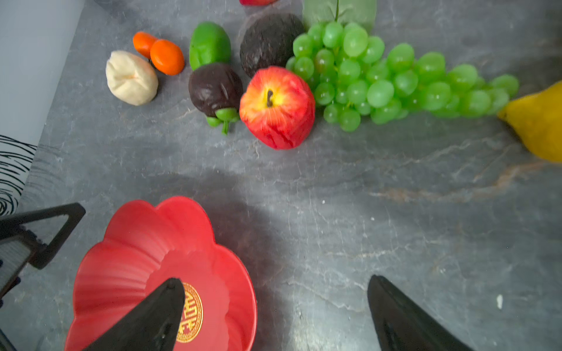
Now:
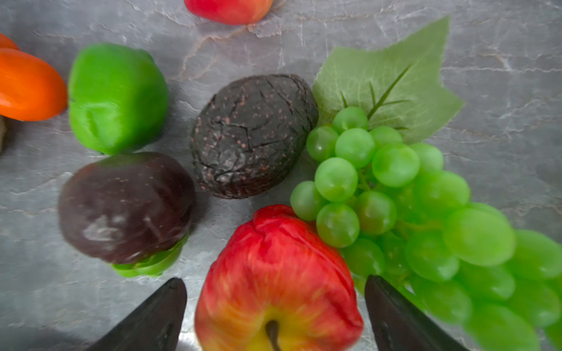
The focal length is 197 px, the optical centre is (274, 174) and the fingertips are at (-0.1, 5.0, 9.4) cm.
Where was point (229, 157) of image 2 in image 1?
[256, 56]
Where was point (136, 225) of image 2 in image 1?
[217, 87]
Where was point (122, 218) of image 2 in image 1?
[212, 85]
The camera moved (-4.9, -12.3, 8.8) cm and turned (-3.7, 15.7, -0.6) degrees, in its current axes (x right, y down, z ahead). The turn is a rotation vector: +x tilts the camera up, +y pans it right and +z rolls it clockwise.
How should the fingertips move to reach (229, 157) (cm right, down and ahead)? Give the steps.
Same point in image 1: (256, 56)
Lens distortion: small, but non-square pixels can throw off triangulation
Depth by eye ≈ 8.9 cm
Right of the camera = (x - centre x) × depth / focal length = (229 - 274) × 8.9 / 197 = -2.0 cm
Down from the camera = (y - centre y) × depth / focal length = (157 - 174) × 8.9 / 197 = -0.8 cm
From the fingertips = (right, down, depth) - fingertips = (-2.0, -0.8, 8.9) - (-0.1, 5.0, 9.4) = (-1.9, -5.8, -0.5) cm
Would the fingertips close on that exact spot? no
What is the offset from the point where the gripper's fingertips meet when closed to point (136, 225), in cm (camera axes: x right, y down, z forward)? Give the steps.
Same point in image 1: (217, 87)
Lens distortion: small, but non-square pixels can throw off triangulation
Depth by eye ≈ 9.1 cm
Right of the camera ≈ -6.4 cm
Down from the camera ≈ 2.2 cm
From the fingertips = (right, down, depth) - fingertips = (-6.4, 2.2, 9.1) - (-0.1, 5.0, 9.4) = (-6.3, -2.8, -0.3) cm
Would the fingertips close on that exact spot? no
